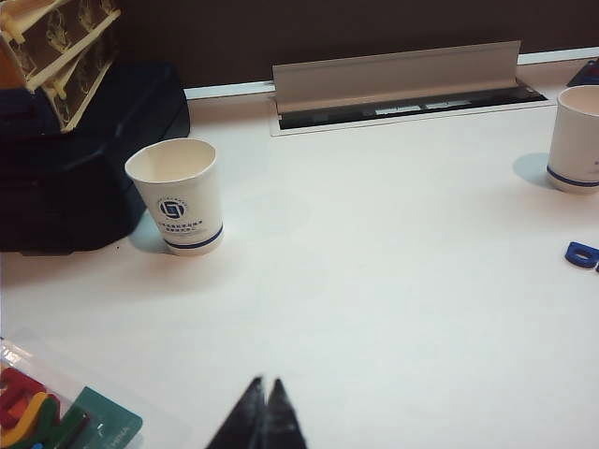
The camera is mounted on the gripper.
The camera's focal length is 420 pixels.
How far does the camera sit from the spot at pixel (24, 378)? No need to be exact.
Approx. 25 cm
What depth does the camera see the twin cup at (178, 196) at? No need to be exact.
Approx. 33 cm
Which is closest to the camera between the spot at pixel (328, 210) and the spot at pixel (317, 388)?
The spot at pixel (317, 388)
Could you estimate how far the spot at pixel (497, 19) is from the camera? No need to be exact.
Approx. 64 cm
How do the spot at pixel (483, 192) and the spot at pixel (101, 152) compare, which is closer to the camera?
The spot at pixel (101, 152)
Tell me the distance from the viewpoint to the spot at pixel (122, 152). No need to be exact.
Approx. 39 cm
